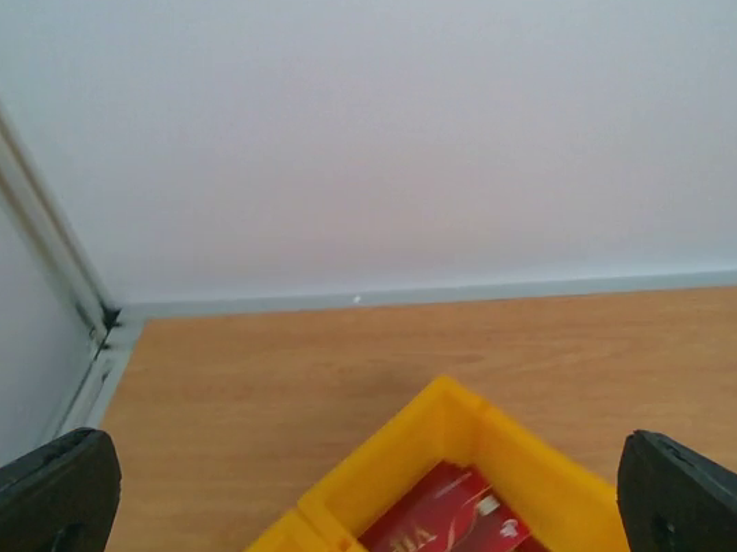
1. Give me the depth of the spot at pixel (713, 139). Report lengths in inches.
16.6 inches.
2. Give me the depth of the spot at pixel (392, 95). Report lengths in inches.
15.8 inches.
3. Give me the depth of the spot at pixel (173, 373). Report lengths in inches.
18.2 inches.
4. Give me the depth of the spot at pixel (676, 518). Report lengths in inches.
3.0 inches.
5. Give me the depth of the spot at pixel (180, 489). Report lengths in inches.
14.9 inches.
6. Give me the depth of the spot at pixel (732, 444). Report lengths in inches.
14.3 inches.
